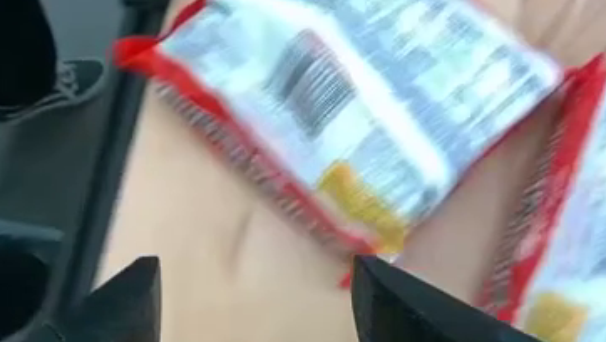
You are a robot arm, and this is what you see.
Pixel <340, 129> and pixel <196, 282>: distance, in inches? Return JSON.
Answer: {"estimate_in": 3.3}
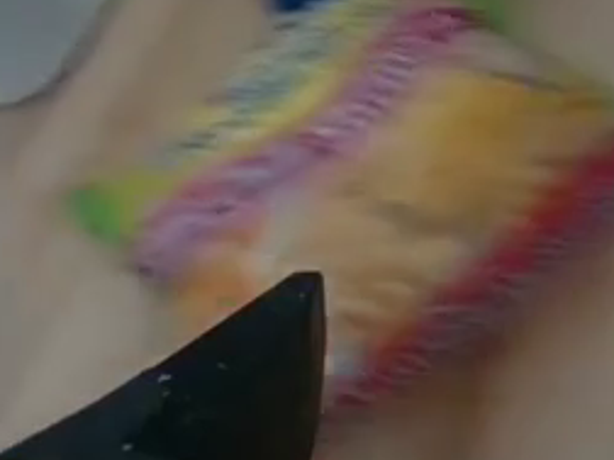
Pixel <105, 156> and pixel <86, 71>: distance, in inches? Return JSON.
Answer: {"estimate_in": 1.7}
